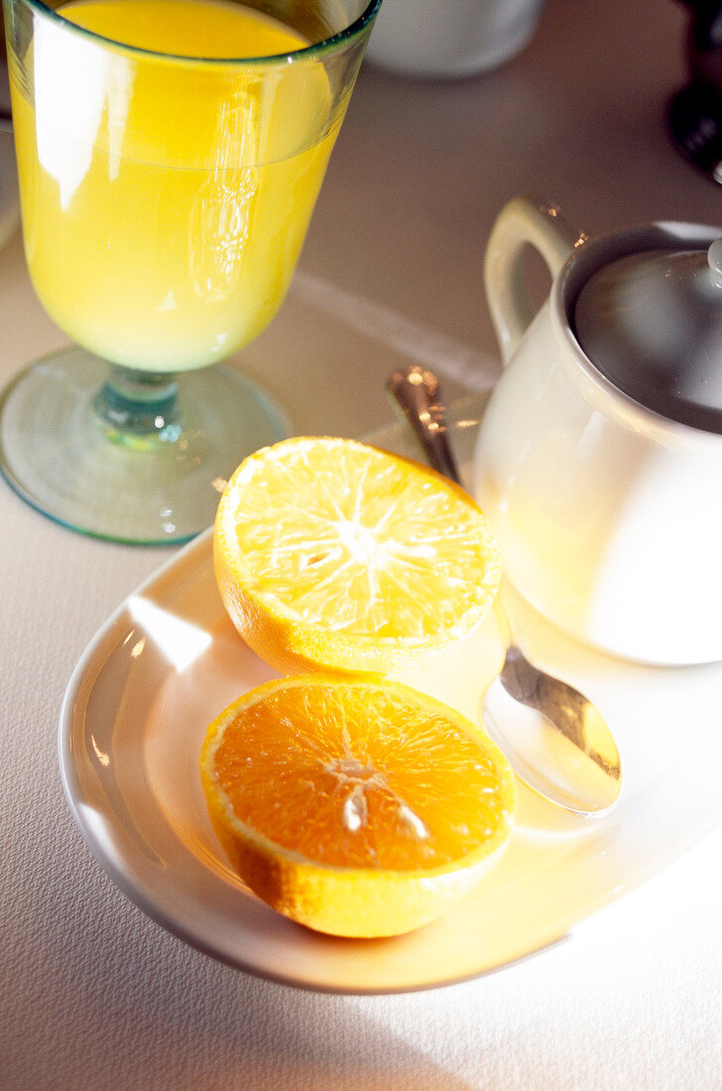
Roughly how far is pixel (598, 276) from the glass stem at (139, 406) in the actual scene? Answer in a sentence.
The glass stem at (139, 406) lies at a distance from pixel (598, 276) of about 13.2 cm.
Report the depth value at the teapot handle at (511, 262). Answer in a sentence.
The estimated depth of the teapot handle at (511, 262) from the camera is 42.0 cm.
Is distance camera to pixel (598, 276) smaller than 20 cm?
no
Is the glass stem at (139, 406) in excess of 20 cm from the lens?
yes
